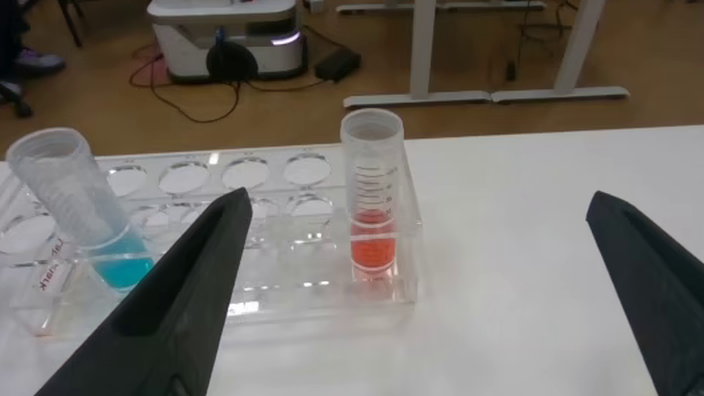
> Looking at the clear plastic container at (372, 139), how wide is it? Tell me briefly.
2.6 centimetres, roughly.
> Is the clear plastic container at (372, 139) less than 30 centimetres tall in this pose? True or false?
true
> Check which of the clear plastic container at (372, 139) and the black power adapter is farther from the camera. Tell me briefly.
I think the black power adapter.
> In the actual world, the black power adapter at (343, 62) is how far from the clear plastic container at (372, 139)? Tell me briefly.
approx 177.9 centimetres
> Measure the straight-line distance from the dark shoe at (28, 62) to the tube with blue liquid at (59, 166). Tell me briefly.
Approximately 224.9 centimetres.
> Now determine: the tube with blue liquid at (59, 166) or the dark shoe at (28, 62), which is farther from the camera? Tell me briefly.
the dark shoe
